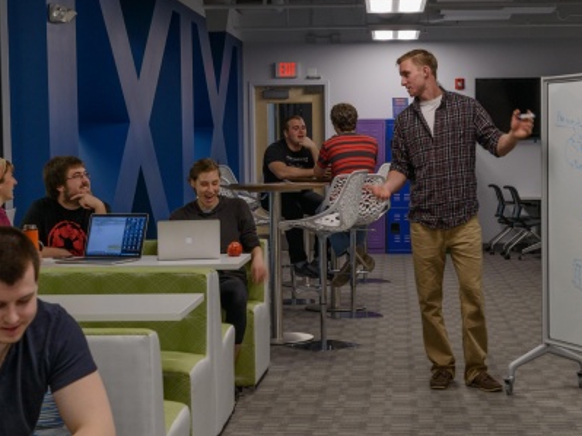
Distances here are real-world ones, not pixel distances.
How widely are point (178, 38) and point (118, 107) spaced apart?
2550mm

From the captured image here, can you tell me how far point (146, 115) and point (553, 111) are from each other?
248 inches

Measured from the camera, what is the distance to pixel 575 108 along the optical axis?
241 inches

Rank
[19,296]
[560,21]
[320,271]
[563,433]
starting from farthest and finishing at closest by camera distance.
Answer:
[560,21], [320,271], [563,433], [19,296]

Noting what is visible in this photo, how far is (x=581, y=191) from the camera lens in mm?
6146

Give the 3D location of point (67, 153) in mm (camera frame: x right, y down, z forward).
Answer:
(-1573, -452, 8755)

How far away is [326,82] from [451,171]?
11259mm

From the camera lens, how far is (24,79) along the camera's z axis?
827cm

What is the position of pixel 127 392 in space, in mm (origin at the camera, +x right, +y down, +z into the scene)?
(-495, 532, 3742)

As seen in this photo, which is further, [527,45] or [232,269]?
[527,45]

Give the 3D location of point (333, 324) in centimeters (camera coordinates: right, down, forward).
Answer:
(32, 80, 924)

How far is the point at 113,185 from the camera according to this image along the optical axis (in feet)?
37.6

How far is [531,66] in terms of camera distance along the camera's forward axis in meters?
17.4

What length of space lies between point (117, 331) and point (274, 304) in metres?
4.37

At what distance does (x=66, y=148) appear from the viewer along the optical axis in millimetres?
8694

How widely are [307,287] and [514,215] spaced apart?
4.99 m

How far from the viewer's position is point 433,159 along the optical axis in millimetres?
6378

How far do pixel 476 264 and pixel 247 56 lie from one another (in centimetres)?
1199

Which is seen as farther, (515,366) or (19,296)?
(515,366)

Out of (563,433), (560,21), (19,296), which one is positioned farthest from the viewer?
(560,21)

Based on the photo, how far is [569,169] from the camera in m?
6.22

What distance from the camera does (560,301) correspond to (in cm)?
639

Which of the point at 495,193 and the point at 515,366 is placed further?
the point at 495,193
